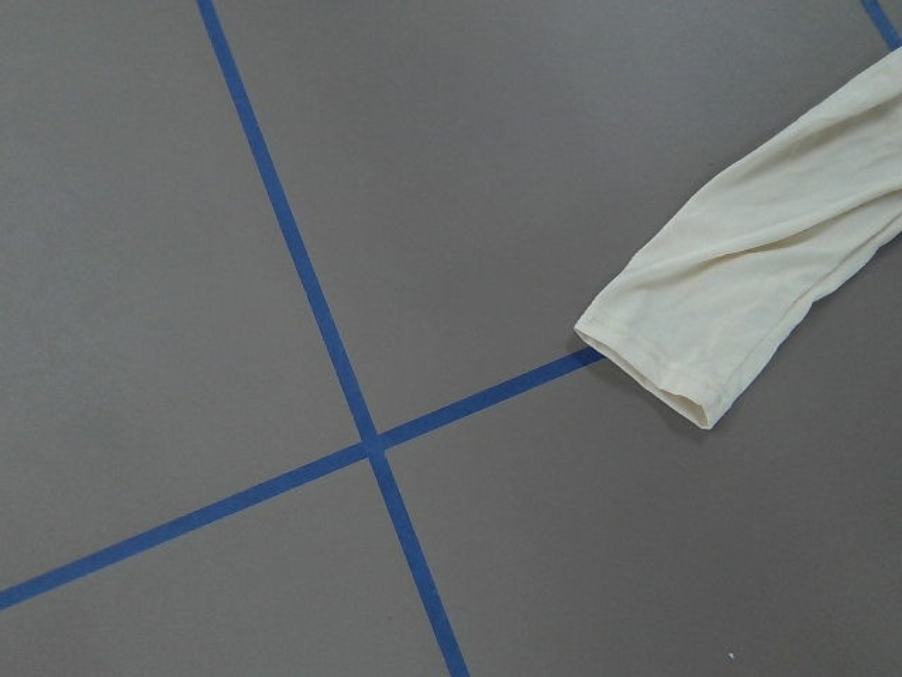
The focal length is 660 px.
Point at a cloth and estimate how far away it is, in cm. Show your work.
Location: (702, 306)
Opposite edges: (720, 174), (837, 286)
Size in pixels = sqrt((837 - 720)^2 + (286 - 174)^2) = 162 px
Actual size ≈ 9.5 cm
Depth = focal length * actual size / size in pixels = 660 * 9.5 / 162 = 38.7 cm
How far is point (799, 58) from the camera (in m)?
0.42
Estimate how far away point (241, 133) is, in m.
0.43
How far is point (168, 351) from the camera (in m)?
0.40
